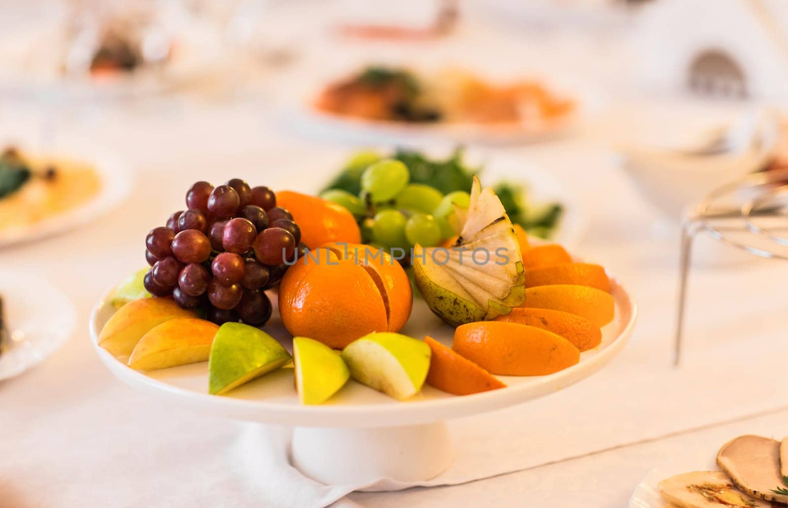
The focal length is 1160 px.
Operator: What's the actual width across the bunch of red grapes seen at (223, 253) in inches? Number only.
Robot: 3.2
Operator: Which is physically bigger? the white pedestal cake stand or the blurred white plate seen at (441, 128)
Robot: blurred white plate
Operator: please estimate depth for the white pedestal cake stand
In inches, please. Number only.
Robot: 20.9
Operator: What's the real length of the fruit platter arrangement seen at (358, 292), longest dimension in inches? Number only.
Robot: 10.2
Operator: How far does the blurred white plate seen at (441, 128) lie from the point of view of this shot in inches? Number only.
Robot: 44.5
